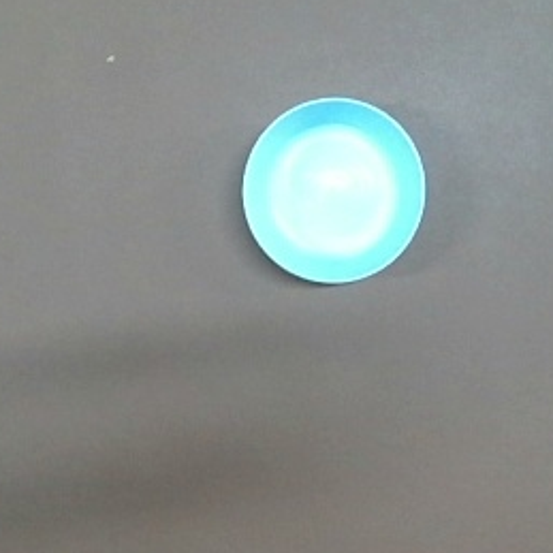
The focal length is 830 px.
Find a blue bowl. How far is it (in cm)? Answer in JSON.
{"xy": [334, 188], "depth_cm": 58.3}
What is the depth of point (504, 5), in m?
0.56
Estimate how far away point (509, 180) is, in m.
0.58
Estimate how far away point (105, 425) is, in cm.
62.5
